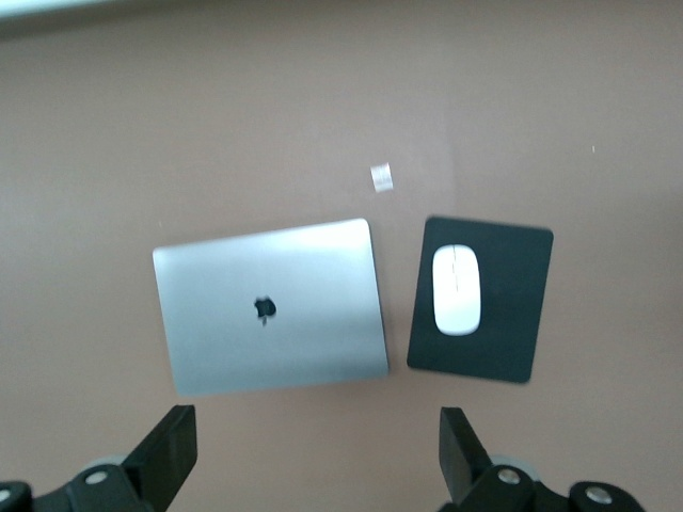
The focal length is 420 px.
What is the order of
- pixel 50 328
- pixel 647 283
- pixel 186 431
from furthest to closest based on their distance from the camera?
pixel 50 328
pixel 647 283
pixel 186 431

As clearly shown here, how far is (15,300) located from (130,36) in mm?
416

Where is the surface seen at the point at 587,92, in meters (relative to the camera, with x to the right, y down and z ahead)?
(0.298, -0.207, 0.503)

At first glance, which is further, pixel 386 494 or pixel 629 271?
pixel 386 494

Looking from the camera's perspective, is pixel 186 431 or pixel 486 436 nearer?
pixel 186 431

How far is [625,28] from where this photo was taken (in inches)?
19.43

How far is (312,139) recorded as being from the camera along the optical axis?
0.543 m

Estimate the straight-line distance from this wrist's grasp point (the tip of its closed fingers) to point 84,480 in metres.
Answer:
0.083

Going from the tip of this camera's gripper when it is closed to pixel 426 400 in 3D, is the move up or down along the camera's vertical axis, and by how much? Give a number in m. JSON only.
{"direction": "down", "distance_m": 0.125}

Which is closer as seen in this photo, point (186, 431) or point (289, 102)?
point (186, 431)

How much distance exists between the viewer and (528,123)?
0.513 meters

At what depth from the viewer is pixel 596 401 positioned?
20.87 inches

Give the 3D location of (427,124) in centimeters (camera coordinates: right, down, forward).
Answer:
(10.5, -17.4, 52.6)

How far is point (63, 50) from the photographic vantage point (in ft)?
1.869

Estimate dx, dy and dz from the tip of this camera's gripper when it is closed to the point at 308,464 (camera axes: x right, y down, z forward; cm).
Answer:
(-4.0, 22.4, 41.3)

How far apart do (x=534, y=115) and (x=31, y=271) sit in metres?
0.727

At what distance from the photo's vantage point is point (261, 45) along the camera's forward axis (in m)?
0.541

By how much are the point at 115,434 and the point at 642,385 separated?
0.730 meters

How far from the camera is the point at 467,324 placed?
53.5cm

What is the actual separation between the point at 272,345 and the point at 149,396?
20.5cm

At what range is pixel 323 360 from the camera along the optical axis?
55.5 cm

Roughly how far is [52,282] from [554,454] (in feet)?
2.426

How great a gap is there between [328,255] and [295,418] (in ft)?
0.767

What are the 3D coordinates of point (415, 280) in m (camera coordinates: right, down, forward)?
(0.093, 0.025, 0.543)

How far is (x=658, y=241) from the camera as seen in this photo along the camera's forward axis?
50.8 cm

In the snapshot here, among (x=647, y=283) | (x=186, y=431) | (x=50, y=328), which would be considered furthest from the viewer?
(x=50, y=328)

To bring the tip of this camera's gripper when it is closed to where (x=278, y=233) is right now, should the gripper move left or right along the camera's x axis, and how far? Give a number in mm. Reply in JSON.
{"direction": "left", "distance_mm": 78}
